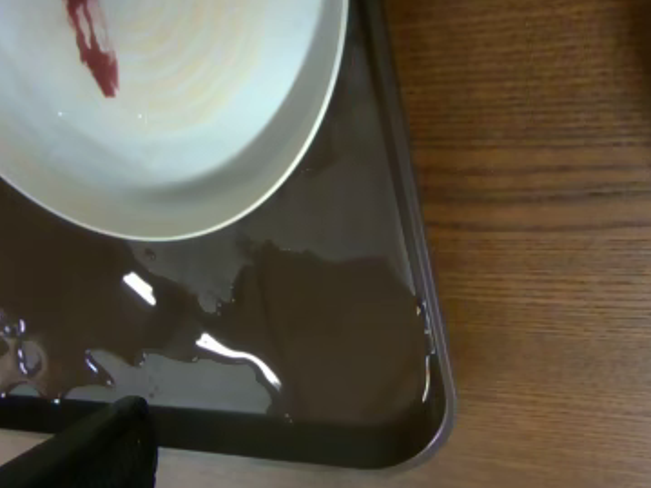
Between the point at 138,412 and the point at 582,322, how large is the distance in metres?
0.15

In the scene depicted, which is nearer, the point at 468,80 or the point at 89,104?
the point at 468,80

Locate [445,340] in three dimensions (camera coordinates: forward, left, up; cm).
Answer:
(21.5, -4.4, -3.5)

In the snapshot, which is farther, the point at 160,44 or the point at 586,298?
the point at 160,44

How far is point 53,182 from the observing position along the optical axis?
0.795 feet

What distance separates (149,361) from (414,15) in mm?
204

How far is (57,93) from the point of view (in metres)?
0.24

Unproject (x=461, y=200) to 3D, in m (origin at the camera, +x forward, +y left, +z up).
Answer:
(0.193, -0.046, 0.015)

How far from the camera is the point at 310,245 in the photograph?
225mm

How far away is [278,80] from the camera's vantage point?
19.9cm

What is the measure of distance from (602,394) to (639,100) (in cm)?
10.6

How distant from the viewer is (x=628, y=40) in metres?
0.15

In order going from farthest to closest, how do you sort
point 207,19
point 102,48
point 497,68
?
point 102,48 > point 207,19 > point 497,68

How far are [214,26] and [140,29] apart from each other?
0.100 feet

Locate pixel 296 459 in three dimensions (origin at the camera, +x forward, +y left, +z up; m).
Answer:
(0.263, 0.011, -0.093)

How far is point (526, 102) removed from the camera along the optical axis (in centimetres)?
17.1

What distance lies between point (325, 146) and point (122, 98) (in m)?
0.08

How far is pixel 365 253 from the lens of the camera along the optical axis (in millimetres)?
216

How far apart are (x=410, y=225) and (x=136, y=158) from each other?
0.363 ft

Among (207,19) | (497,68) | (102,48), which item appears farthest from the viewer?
(102,48)

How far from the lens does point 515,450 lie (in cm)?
22.8

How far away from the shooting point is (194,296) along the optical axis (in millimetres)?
262

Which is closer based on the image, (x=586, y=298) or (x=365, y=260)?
(x=586, y=298)
